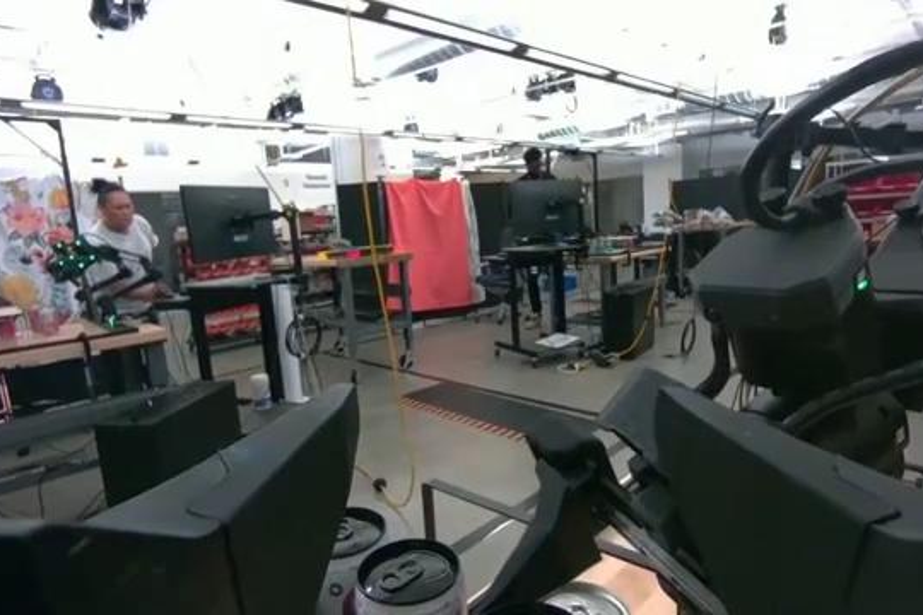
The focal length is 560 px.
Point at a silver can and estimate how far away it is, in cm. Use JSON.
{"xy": [409, 573], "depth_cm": 28.5}
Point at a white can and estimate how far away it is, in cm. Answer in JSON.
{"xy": [260, 381], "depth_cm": 352.7}
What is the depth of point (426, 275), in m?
5.508
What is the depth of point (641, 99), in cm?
524.3
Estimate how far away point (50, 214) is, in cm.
339.5
